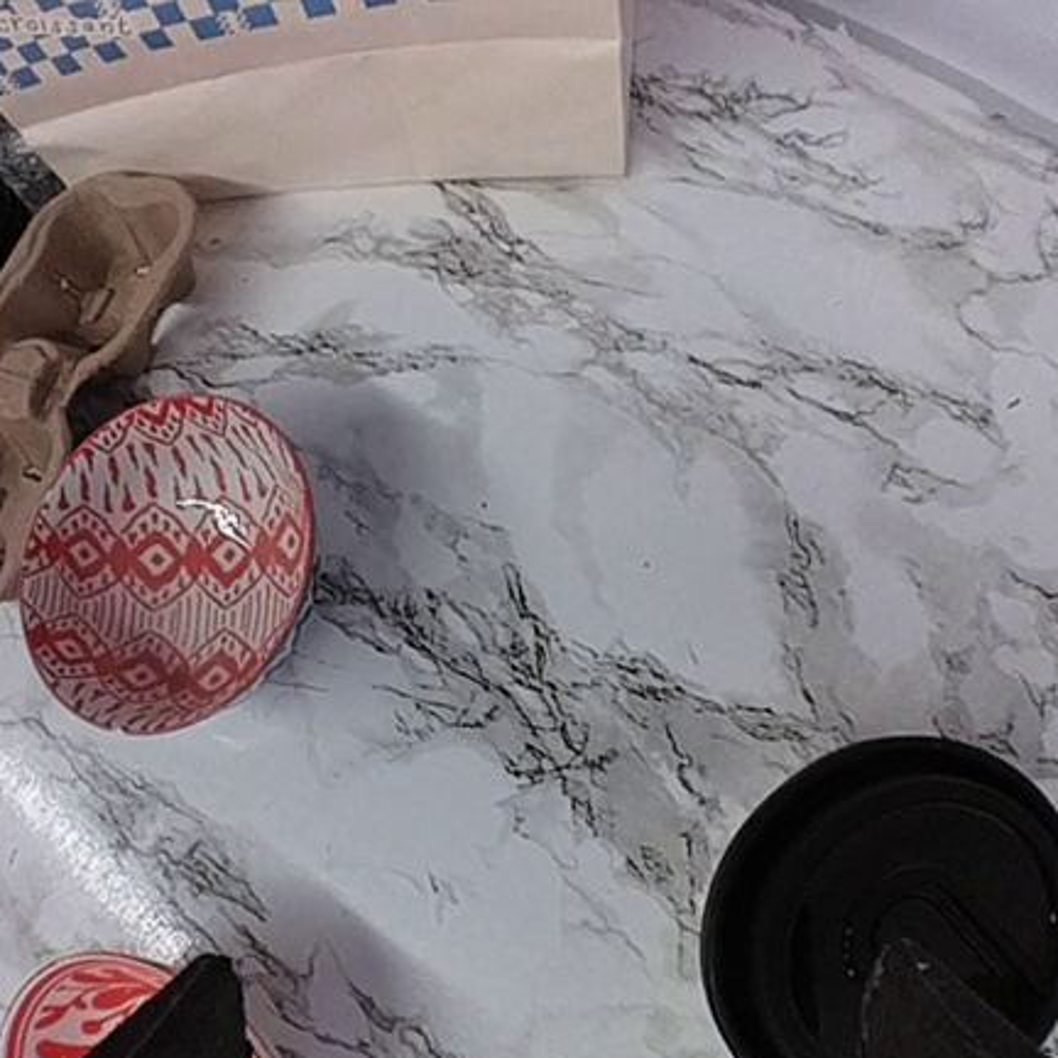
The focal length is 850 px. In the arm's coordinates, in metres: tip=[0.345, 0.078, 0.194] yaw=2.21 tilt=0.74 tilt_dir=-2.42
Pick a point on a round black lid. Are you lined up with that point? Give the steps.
Round black lid: at (919, 841)
Spot straight below the gripper: (594, 889)
Error right in the picture: about 0.069 m
Error up in the picture: about 0.015 m
Picture right, in the arm's axes = (cos(yaw), sin(yaw)) = (cos(2.21), sin(2.21)) = (-0.597, 0.803)
Picture up, in the arm's axes = (-sin(yaw), cos(yaw)) = (-0.803, -0.597)
Move = error right * picture right + error up * picture up = 0.069 * (-0.597, 0.803) + 0.015 * (-0.803, -0.597) = (-0.053, 0.046) m
New position = tip + move = (0.345, 0.078) + (-0.053, 0.046) = (0.292, 0.124) m
Distance to move = sqrt((-0.053)^2 + 0.046^2) = 0.070 m
Lined up (within 0.02 m)? 0.070 >= 0.02, so no
